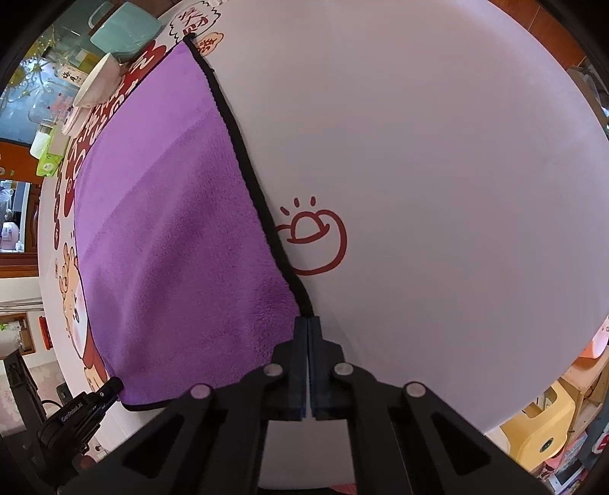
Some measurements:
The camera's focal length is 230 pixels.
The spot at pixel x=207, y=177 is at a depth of 14.9 centimeters.
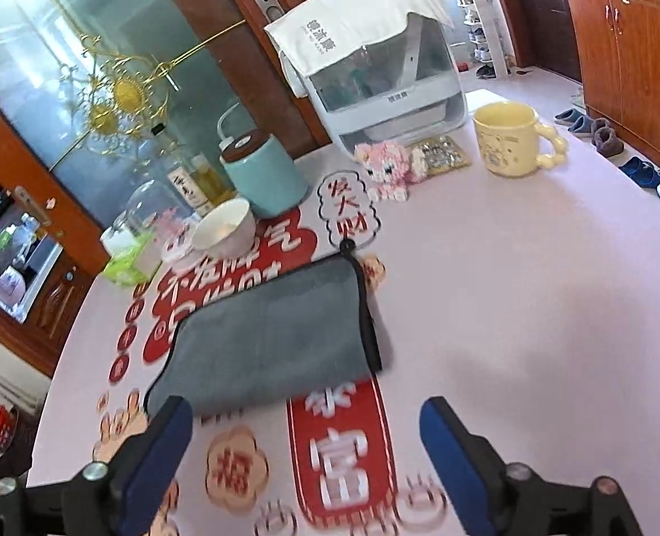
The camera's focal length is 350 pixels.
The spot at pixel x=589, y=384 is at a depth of 22.3 centimeters.
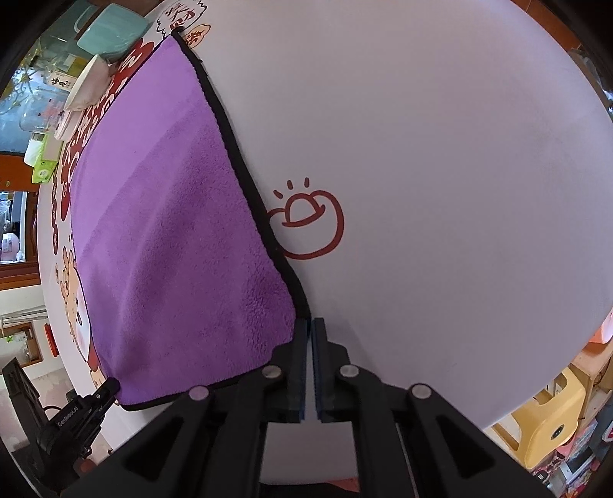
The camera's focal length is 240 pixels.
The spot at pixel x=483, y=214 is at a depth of 10.2 centimeters.
